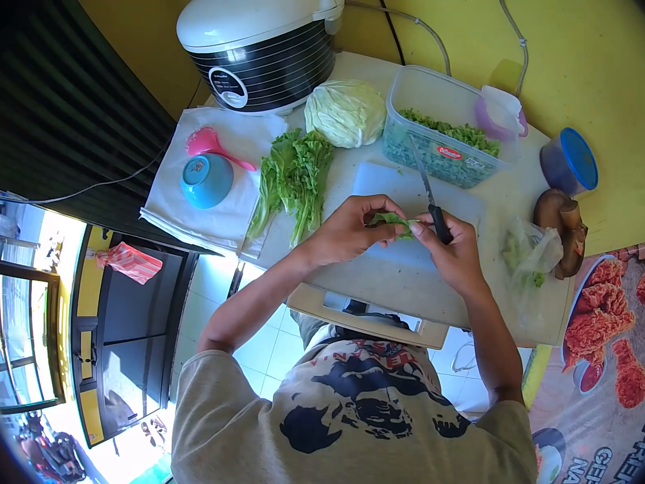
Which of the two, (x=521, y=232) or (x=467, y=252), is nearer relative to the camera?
(x=467, y=252)

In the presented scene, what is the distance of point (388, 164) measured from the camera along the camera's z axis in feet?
1.303

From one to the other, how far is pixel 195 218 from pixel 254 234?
0.124m

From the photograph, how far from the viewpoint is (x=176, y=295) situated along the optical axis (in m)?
1.271

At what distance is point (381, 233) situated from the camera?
0.981 ft

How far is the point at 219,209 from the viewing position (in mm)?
400

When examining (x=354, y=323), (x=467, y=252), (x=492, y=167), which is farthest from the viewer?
(x=354, y=323)

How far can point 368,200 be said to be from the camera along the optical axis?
1.003 ft

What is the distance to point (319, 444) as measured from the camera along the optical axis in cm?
15.5

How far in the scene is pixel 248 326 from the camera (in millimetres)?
335

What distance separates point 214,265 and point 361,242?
4.625ft

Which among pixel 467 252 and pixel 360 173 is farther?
pixel 360 173

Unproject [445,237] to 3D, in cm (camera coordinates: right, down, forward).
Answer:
(15.9, -0.6, 29.4)

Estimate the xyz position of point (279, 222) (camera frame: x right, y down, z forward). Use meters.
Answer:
(-0.069, -0.031, 0.392)

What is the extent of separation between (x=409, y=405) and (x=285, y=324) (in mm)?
1201

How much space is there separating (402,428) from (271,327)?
4.129 ft

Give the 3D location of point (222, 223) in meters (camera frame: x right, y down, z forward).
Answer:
(-0.170, -0.031, 0.396)

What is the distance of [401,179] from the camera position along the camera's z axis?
0.382 m

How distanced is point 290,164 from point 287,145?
0.034 m

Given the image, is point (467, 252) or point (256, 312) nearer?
point (467, 252)

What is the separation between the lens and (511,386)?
0.248 m

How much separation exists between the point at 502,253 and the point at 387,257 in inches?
8.65

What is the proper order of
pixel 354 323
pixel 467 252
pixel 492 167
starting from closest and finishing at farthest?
pixel 467 252 → pixel 492 167 → pixel 354 323
